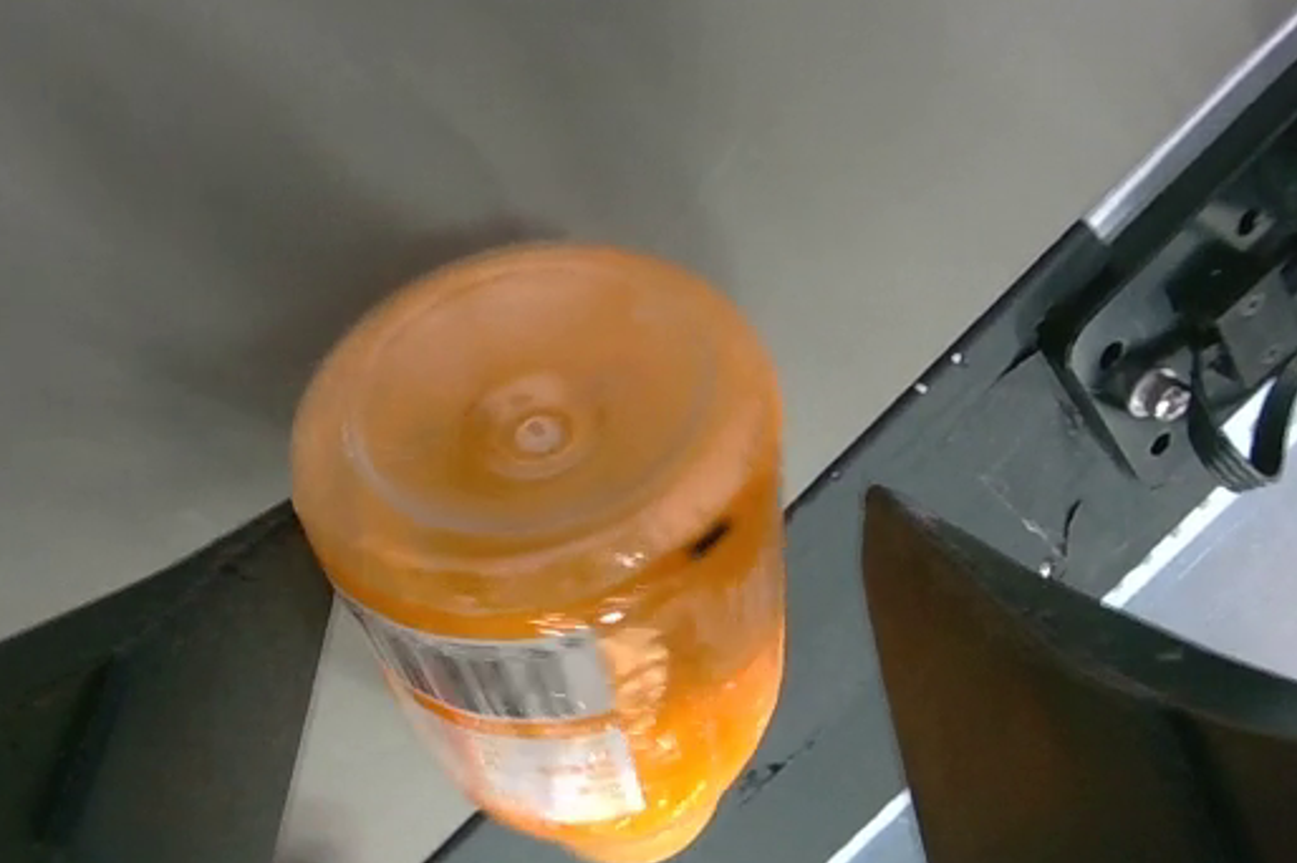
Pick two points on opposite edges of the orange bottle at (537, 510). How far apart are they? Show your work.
Physical size ≈ 8.6 cm
Opposite edges: (530, 246), (547, 836)
Apparent size = √((547 - 530)² + (836 - 246)²) = 590 px
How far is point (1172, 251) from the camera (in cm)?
20.6
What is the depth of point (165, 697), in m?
0.093
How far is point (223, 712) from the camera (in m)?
0.106
